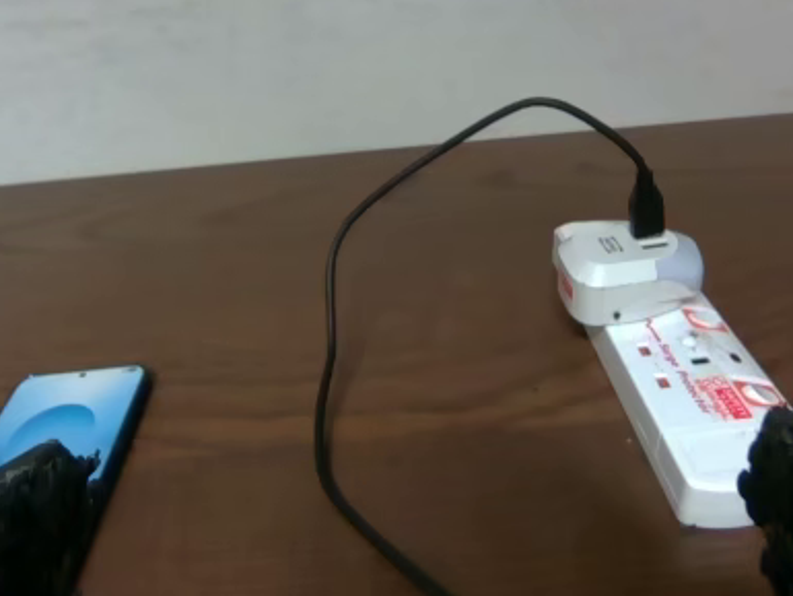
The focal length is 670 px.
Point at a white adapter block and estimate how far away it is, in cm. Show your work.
Pixel: (699, 394)
Endpoints: (641, 440), (767, 379)
Size in the image = √((767 − 641)² + (440 − 379)²) = 140 px
Physical size ≈ 6.5 cm
Depth = focal length × physical size / size in the image = 670 × 6.5 / 140 = 31.1 cm
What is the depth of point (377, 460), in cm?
31.1
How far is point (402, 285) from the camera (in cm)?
42.8
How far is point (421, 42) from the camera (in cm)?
56.2
